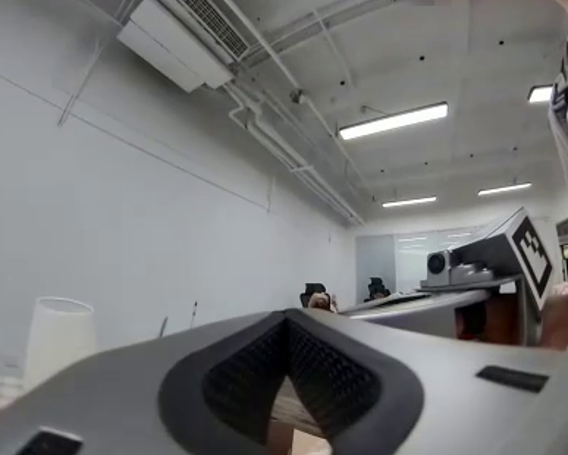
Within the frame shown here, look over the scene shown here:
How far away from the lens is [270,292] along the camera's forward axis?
9.949 ft

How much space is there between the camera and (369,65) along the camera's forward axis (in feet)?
6.84

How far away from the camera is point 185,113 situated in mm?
1973

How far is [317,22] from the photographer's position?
157.8 centimetres

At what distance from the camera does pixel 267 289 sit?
9.793 feet

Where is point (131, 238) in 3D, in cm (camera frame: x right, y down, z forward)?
(-120.0, 11.1, 156.0)

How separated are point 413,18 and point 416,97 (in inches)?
45.84

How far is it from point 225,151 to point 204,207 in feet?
2.42

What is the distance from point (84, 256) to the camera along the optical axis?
1.26 m

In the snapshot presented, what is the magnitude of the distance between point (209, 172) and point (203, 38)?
1.29 metres

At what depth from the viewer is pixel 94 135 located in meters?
1.28

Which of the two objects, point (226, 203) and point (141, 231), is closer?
point (141, 231)

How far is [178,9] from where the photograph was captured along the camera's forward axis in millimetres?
1040

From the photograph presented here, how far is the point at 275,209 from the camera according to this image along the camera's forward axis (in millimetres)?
3220

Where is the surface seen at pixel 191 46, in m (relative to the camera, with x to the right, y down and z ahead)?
(-0.711, -1.369, 1.297)

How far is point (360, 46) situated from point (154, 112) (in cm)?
220.9

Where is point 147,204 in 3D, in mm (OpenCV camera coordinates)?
(-1144, -171, 1685)

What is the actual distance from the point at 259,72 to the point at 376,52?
1.37m

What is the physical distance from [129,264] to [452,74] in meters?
3.96

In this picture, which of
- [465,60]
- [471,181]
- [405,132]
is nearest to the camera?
[465,60]

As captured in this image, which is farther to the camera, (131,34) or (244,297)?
(244,297)

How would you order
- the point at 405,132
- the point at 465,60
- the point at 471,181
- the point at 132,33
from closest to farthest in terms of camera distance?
the point at 132,33, the point at 465,60, the point at 405,132, the point at 471,181

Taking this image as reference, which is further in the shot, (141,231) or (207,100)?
(207,100)
